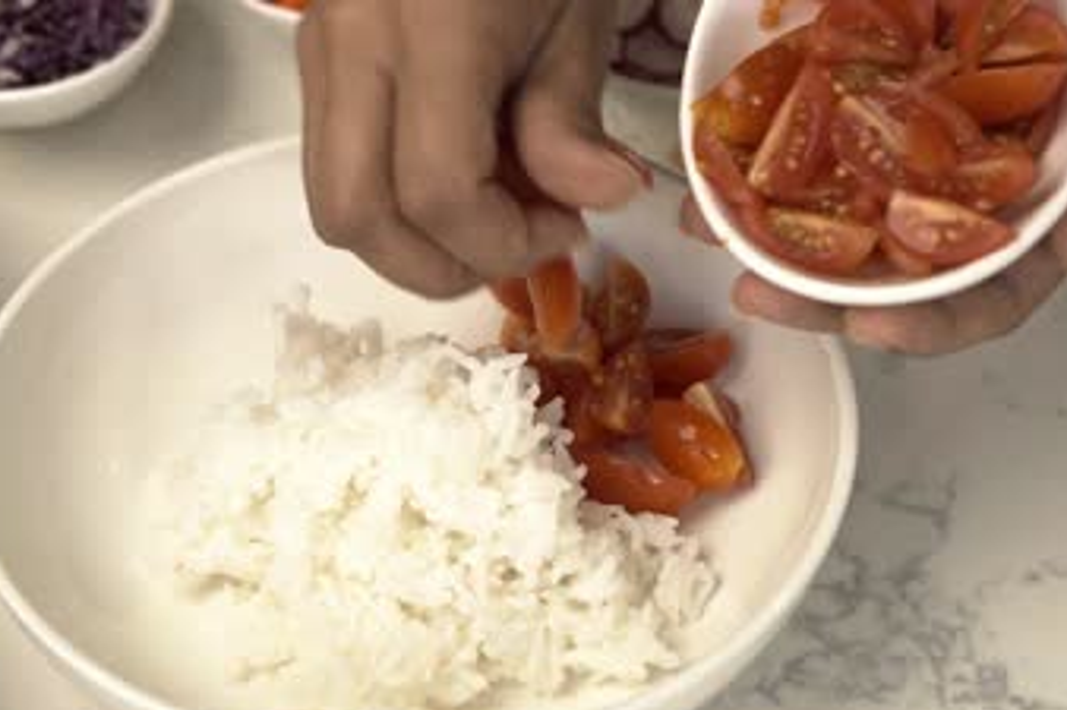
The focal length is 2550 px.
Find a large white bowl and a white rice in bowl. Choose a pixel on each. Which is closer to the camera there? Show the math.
Large white bowl: pixel (216, 339), depth ≈ 69.2 cm
White rice in bowl: pixel (411, 544), depth ≈ 61.3 cm
Depths: 61.3 < 69.2
Answer: white rice in bowl
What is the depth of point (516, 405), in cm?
61.6
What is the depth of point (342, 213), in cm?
56.5
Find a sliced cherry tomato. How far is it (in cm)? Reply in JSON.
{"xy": [797, 137], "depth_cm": 57.6}
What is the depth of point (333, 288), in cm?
70.0
